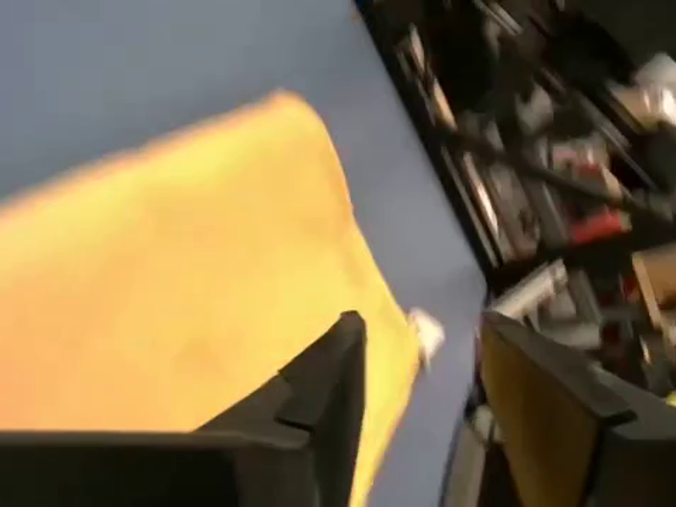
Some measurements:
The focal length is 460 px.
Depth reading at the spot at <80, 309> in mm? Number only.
195
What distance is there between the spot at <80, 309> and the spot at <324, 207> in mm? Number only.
192
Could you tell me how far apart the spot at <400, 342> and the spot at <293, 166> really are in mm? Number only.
172
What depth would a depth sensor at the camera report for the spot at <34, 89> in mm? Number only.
204
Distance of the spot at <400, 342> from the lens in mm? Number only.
388
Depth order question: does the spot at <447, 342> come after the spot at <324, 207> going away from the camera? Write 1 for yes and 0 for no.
1
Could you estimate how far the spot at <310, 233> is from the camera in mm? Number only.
330
